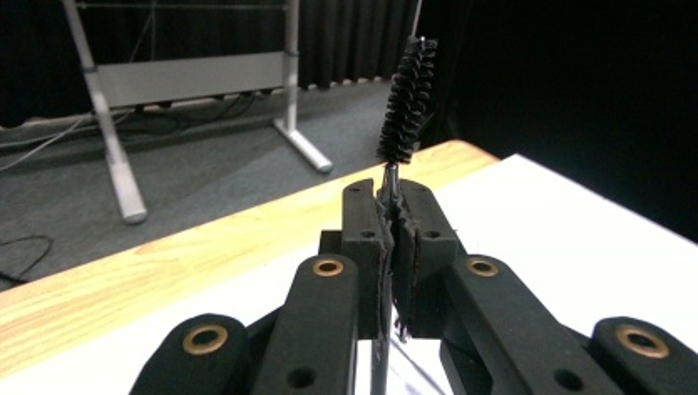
Question: Let me know whether pixel <22, 348> is farther from the camera than 20 cm.
A: No
B: Yes
Answer: B

Question: camera to pixel <564, 77> distance pls
A: 164.5 cm
B: 105.0 cm
Answer: B

Question: Say which is nearer to the lens: pixel <240, 106> or pixel <143, 328>.
A: pixel <143, 328>
B: pixel <240, 106>
Answer: A

Question: Tell me how far into the scene pixel <437, 35> sits, measured from the camera.
A: 251.0 cm
B: 491.1 cm
C: 128.3 cm
Answer: C

